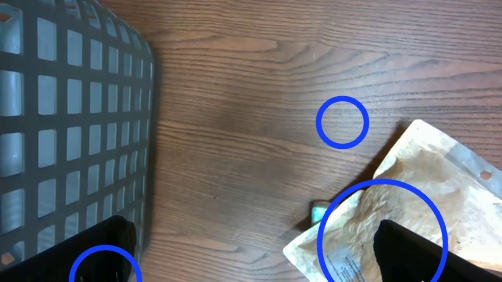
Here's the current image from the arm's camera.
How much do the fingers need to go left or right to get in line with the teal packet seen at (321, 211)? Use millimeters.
Right by 85 millimetres
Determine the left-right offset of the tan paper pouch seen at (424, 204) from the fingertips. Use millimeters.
Right by 160 millimetres
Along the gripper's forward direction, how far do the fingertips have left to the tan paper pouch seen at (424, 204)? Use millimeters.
113 millimetres
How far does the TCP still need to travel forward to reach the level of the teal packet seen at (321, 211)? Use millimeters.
169 millimetres
